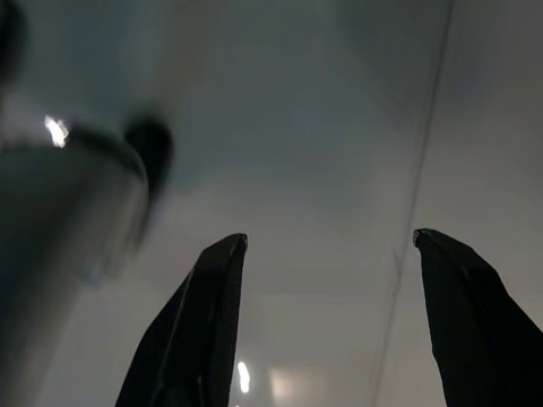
Ranking the point at column 408, row 210 and the point at column 467, row 258 by distance from the camera, which comes out farther?
=> point at column 408, row 210
From the camera's point of view, is the point at column 430, row 97 more than 40 cm away?
=> Yes
Tell me by how much the point at column 385, row 403 is farther from the camera than the point at column 194, row 397. I need it in cm. Number only.
=> 69.4
Guess how far the point at column 429, row 289 is from the lens. I need it in cm. Number only.
=> 10.5
Report the depth value at the point at column 236, row 270. I need it in cm. Number only.
=> 9.8
